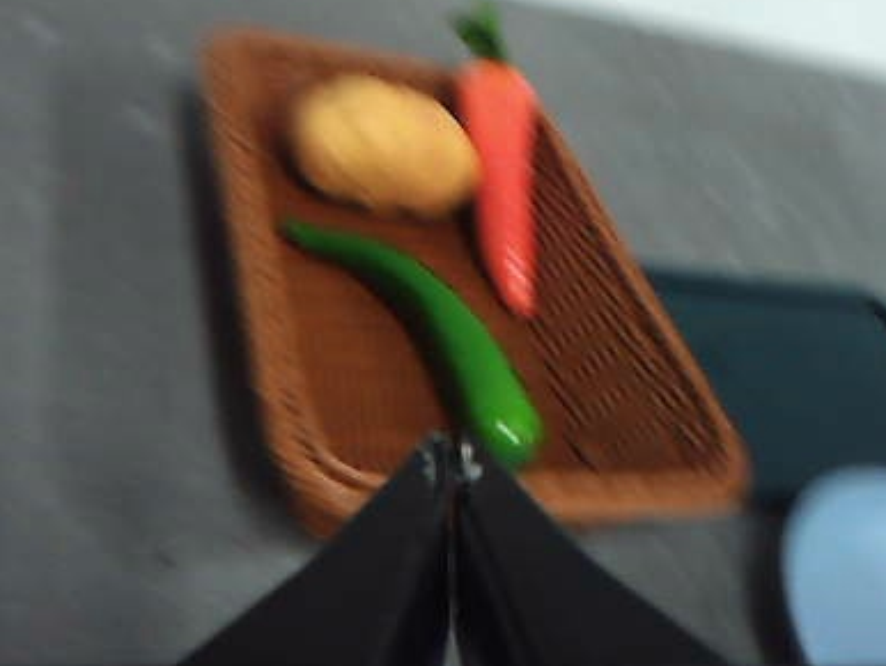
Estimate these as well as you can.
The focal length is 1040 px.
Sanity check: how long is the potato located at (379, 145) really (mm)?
Around 95 mm, longest side.
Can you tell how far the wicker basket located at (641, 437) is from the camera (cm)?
Depth: 44.3 cm.
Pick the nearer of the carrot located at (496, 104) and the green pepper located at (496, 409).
The green pepper sits closer.
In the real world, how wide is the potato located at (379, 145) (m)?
0.063 m wide.
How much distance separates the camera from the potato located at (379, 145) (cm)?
That's 49.7 cm.
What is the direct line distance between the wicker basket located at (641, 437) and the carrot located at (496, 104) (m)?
The distance is about 0.193 m.
